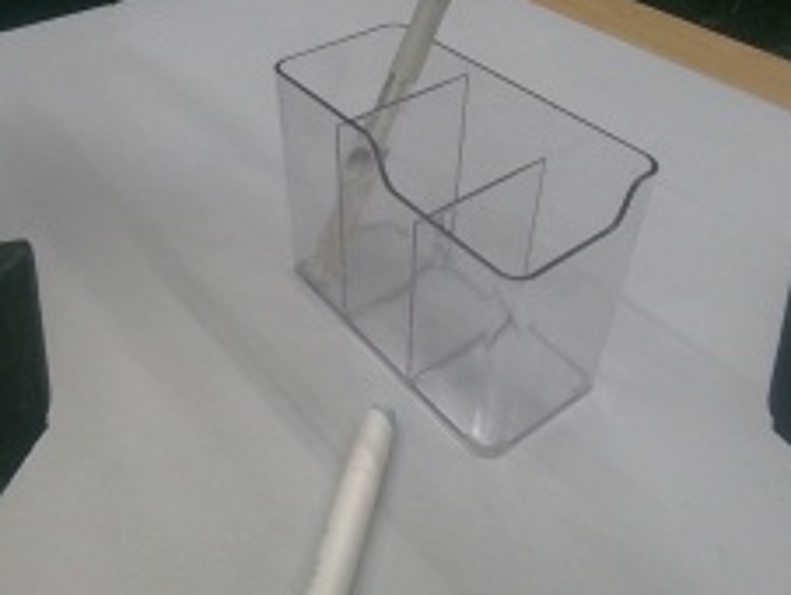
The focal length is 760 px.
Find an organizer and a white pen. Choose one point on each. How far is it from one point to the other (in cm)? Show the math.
Organizer: at (439, 295), depth ≈ 24.3 cm
White pen: at (351, 519), depth ≈ 23.7 cm
Gap in the image plane ≈ 7.5 cm
Depth gap = 24.3 - 23.7 = 0.6 cm
Distance = √(gap in the image plane² + depth gap²) = √(7.5² + 0.6²) = 7.5 cm
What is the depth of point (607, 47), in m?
0.502
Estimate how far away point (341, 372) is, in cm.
29.8
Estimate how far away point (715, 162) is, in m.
0.399
